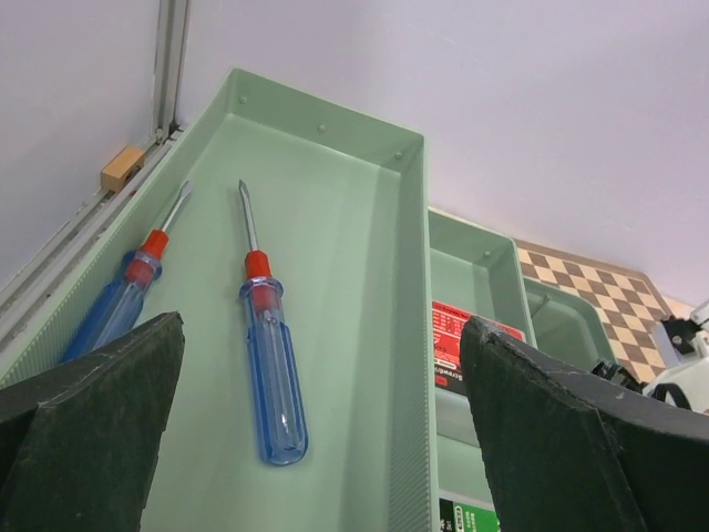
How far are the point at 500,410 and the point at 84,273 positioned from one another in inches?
7.08

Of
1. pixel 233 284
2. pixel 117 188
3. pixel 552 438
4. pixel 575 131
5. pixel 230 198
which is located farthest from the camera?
pixel 575 131

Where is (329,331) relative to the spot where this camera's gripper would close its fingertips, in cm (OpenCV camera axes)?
(-0.3, 1.8, 12.3)

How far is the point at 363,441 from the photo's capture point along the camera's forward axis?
234 millimetres

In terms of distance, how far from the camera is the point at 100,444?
0.090 metres

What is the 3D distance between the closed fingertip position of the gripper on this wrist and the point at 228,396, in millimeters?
98

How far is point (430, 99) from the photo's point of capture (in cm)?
67.4

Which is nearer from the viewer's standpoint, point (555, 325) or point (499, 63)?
point (555, 325)

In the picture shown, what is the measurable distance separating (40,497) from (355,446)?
6.91 inches

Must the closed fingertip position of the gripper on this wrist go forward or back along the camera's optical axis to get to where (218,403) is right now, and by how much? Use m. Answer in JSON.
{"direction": "forward", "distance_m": 0.070}

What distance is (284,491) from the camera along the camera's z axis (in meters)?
0.203

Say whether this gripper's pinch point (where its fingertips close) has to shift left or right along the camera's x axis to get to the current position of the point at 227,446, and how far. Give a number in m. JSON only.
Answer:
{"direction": "left", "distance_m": 0.044}

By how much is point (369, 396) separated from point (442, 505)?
0.218ft

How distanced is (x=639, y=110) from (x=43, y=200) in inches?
29.22

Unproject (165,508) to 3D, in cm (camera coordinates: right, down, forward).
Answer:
(-7.5, 9.5, 18.2)

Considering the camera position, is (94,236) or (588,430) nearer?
(588,430)

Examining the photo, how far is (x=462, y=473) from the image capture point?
31.5 centimetres

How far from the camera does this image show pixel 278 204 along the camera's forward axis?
0.333m

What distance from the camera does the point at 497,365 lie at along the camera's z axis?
0.120 meters

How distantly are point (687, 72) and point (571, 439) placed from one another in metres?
0.701

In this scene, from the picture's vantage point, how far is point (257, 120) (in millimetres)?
399

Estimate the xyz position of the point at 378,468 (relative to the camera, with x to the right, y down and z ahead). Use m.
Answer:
(0.011, 0.096, 0.228)

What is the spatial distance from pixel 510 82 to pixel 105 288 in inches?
23.29

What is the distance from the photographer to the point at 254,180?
0.343m

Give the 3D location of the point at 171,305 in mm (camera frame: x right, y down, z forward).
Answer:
(-97, 21, 245)

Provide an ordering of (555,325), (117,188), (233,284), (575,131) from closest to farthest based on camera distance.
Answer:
(233,284) → (555,325) → (117,188) → (575,131)

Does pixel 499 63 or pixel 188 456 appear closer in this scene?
pixel 188 456
